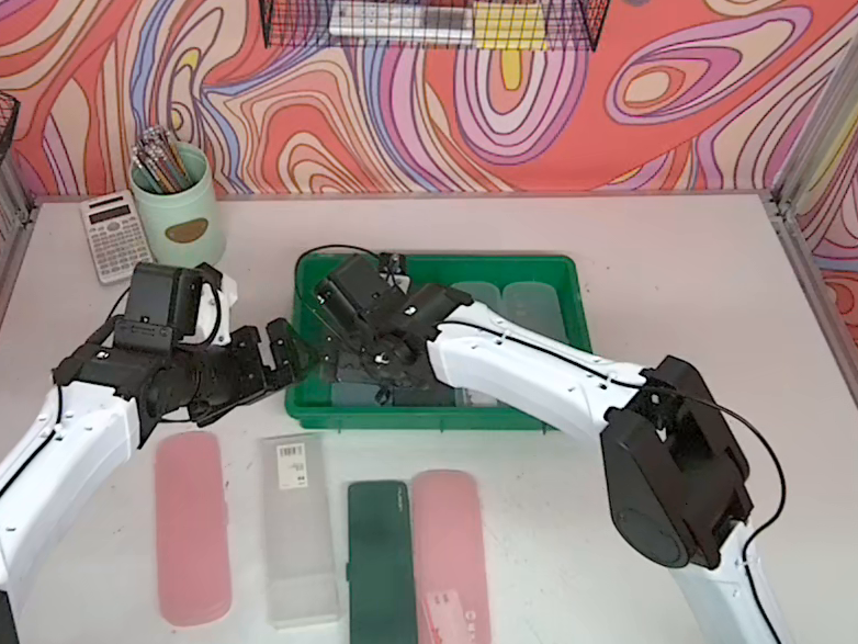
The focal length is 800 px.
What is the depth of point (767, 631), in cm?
61.1
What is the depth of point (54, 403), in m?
0.57
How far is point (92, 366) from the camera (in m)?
0.61
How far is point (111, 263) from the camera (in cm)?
113.0
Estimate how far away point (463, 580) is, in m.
0.85
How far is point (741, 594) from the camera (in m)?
0.60
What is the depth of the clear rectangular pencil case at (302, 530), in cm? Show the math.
True size: about 9.1 cm
Edge pixels: (262, 532), (342, 528)
Apparent size = sqrt((342 - 262)^2 + (532 - 528)^2) = 80 px
Distance from the camera = focal length * true size / apparent size = 800 * 9.1 / 80 = 91.0 cm
